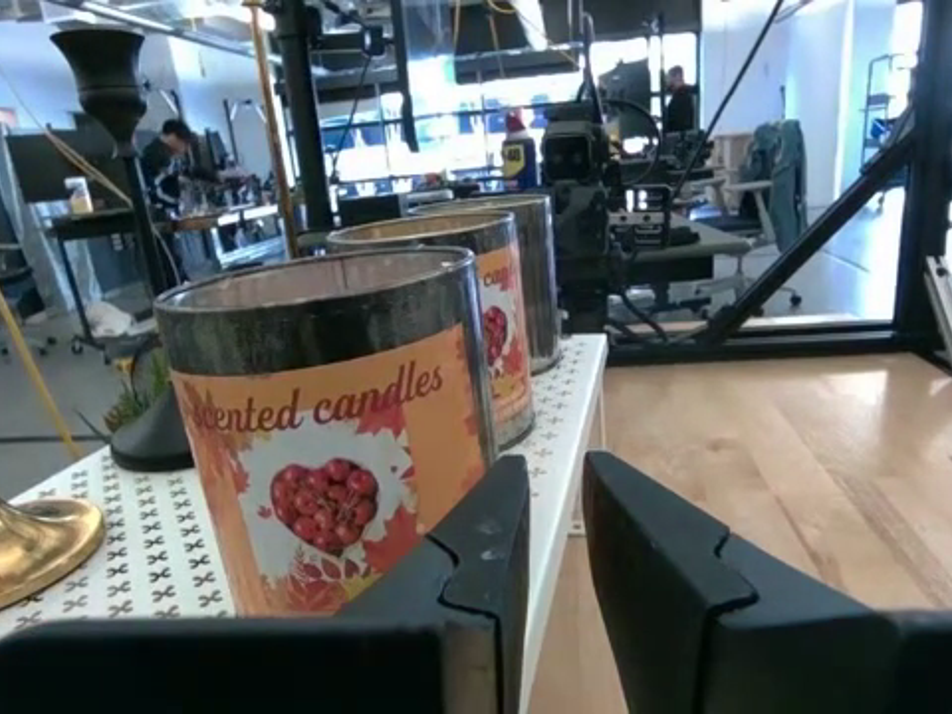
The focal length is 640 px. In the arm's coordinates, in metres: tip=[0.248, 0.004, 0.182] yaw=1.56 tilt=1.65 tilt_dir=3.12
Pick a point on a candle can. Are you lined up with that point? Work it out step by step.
Candle can: at (322, 346)
Going straight down, the gripper lands: below the picture
Error right in the picture ≈ -0.039 m
Error up in the picture ≈ 0.015 m
Picture right, in the arm's axes = (cos(yaw), sin(yaw)) = (cos(1.56), sin(1.56)) = (0.011, 1.000)
Picture up, in the arm's axes = (-sin(yaw), cos(yaw)) = (-1.000, 0.011)
Move = error right · picture right + error up · picture up = -0.039 · (0.011, 1.000) + 0.015 · (-1.000, 0.011) = (-0.015, -0.039) m
New position = tip + move = (0.248, 0.004) + (-0.015, -0.039) = (0.233, -0.035) m
Distance to move = √((-0.015)² + (-0.039)²) = 0.042 m
Lined up (within 0.02 m)? 0.042 ≥ 0.02, so no
